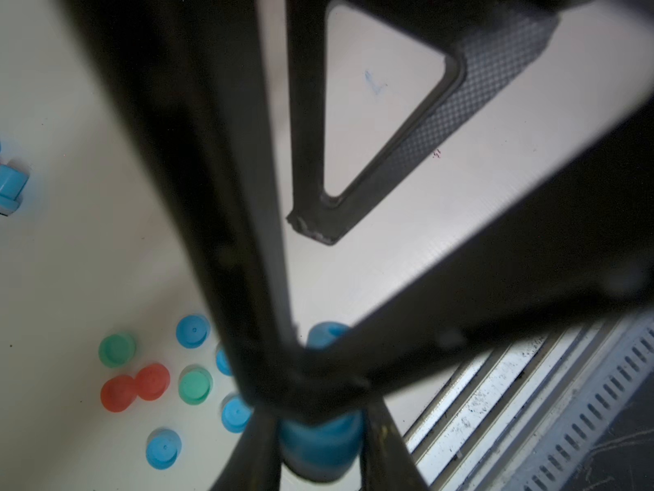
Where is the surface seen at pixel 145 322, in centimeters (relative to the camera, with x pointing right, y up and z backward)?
(-15.7, -6.2, -23.3)

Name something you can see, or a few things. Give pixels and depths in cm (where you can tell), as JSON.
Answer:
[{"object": "blue stamp", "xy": [319, 442]}, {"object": "frame rail", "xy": [524, 381], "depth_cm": 24.9}]

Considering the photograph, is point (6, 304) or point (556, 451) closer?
point (6, 304)

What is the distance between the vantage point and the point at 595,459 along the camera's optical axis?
9.85 inches

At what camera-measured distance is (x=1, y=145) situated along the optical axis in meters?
0.230

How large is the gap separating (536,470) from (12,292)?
48.1 centimetres

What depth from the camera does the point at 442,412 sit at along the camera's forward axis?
245 millimetres

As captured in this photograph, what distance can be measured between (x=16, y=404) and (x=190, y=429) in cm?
14.8

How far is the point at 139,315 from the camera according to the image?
0.764ft

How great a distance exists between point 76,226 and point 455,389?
0.359m

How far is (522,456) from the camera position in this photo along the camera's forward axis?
248mm

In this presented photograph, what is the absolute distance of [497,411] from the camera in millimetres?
248

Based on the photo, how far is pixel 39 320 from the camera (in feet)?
0.750

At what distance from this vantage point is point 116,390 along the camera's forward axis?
22.8 cm

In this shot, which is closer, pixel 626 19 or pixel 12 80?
pixel 12 80

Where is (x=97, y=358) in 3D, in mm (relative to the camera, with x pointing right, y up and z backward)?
(-197, -90, -230)
